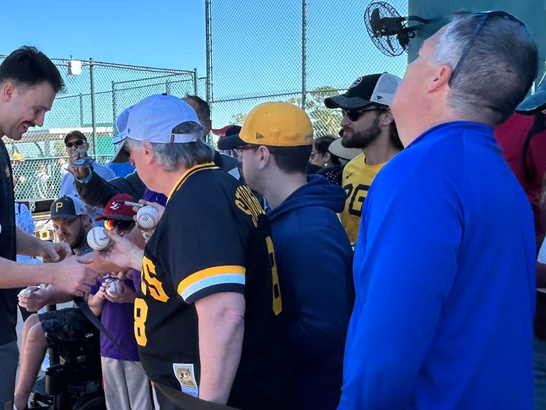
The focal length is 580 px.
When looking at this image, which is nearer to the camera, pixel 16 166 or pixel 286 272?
pixel 286 272

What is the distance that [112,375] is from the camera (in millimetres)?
3668

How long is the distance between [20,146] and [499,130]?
1036 cm

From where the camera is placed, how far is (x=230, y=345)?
5.51ft

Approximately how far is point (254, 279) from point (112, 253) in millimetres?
711

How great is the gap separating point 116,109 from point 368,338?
10735 mm

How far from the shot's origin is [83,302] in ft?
10.0

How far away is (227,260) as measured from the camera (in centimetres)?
168

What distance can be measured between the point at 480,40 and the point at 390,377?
28.9 inches

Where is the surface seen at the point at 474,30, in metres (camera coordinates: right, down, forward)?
(0.44, -0.38, 1.27)

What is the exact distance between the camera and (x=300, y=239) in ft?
6.91

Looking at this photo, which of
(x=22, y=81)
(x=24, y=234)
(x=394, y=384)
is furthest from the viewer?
(x=24, y=234)

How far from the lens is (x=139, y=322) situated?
6.32 ft

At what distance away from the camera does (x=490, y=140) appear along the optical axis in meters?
1.31

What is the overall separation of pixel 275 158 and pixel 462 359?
4.52ft

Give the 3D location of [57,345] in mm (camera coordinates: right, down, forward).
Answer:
(-1524, 993, 4056)

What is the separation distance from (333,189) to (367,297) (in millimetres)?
1199

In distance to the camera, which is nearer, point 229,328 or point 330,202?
point 229,328

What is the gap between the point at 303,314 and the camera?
2.09 meters

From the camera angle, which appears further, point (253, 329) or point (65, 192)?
point (65, 192)

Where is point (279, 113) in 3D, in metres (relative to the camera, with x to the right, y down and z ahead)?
(0.03, -0.39, 2.45)

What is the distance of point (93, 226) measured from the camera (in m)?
4.41

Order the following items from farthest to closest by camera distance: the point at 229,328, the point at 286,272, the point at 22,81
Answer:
1. the point at 22,81
2. the point at 286,272
3. the point at 229,328
